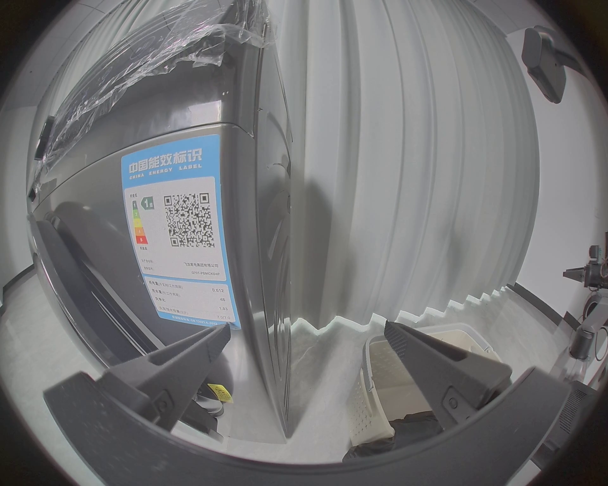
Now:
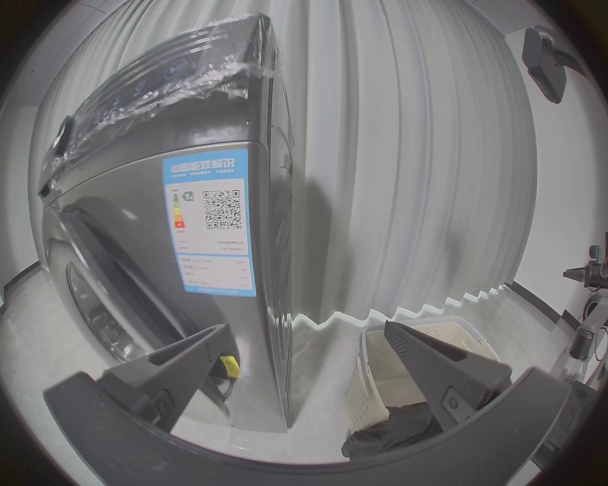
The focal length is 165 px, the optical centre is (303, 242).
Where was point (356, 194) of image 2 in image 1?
[358, 195]
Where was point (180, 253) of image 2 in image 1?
[147, 275]
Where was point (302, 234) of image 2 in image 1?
[301, 237]
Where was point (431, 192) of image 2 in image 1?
[435, 192]
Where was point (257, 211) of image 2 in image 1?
[235, 222]
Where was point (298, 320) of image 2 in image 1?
[297, 325]
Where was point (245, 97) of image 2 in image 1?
[218, 63]
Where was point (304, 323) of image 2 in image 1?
[303, 327]
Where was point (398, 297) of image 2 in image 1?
[400, 300]
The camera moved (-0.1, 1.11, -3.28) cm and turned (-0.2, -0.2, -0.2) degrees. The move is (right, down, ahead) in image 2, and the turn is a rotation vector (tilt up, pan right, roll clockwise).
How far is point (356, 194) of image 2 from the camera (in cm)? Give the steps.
In image 1: (358, 195)
Lens distortion: small
Corrected for the turn = (358, 195) rotated by (0.2, 0.2, 0.2) degrees = (359, 195)
Disparity in x = 359 - 356 = 3 px, too small to triangulate
Depth by eye ≈ 68.7 cm
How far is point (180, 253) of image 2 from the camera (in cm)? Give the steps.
In image 1: (147, 275)
Lens distortion: too large to triangulate
Depth by eye ≈ 11.3 cm
